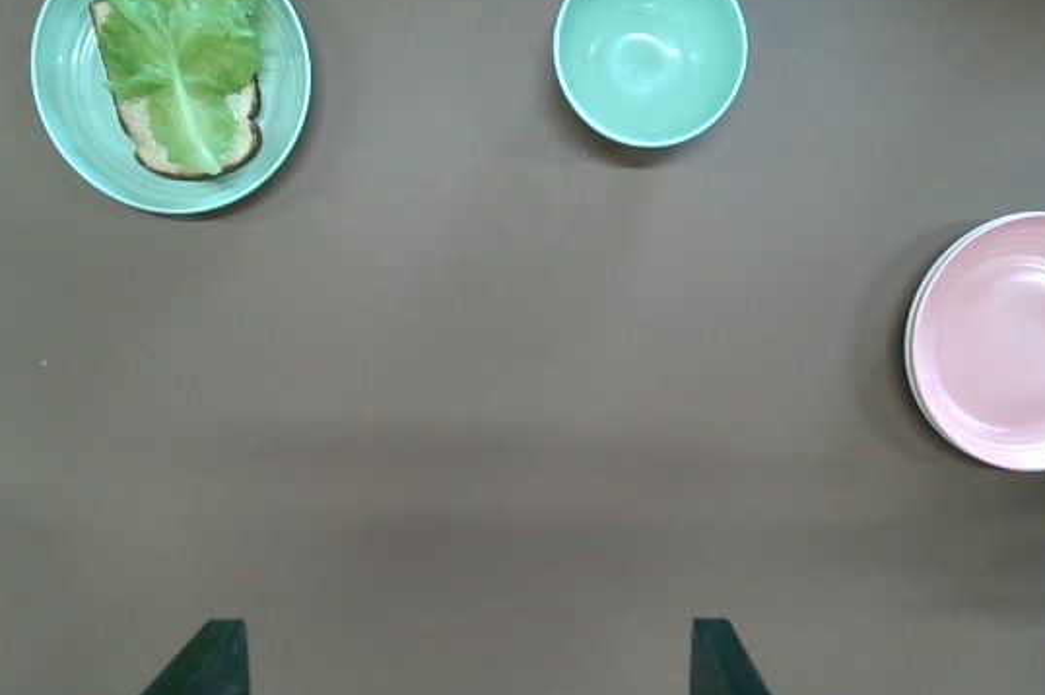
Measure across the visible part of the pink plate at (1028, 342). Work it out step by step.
Real size: about 19.7 cm
Opposite edges: (1018, 214), (1018, 470)
Size in pixels = 470 - 214 = 256 px
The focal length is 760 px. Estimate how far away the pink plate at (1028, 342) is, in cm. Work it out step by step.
Distance = focal length * real size / size in pixels = 760 * 19.7 / 256 = 58.5 cm
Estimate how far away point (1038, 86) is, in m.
0.576
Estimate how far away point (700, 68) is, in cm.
54.9
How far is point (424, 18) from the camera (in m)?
0.562
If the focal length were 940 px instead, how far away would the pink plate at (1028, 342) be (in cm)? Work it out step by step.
Distance = focal length * real size / size in pixels = 940 * 19.7 / 256 = 72.3 cm
